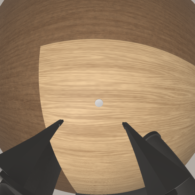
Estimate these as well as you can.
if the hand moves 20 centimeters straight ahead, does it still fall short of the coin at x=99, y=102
no
